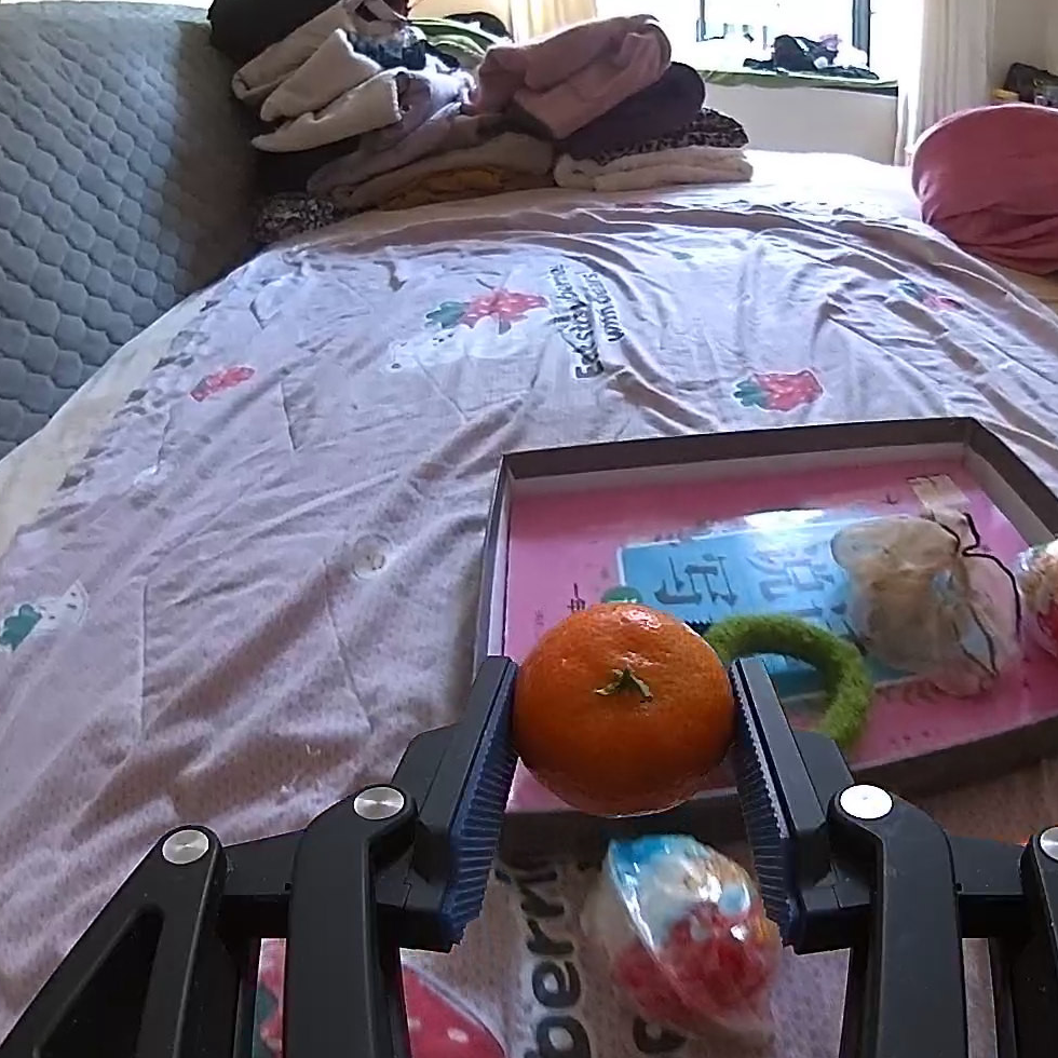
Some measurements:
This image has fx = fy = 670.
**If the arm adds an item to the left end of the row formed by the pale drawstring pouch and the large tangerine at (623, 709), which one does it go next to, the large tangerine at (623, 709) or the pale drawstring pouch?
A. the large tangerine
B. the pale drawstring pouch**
A. the large tangerine

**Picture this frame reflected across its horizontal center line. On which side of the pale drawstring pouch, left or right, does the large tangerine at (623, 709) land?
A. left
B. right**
A. left

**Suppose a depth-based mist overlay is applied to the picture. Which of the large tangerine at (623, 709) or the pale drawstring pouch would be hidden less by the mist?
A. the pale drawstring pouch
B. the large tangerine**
B. the large tangerine

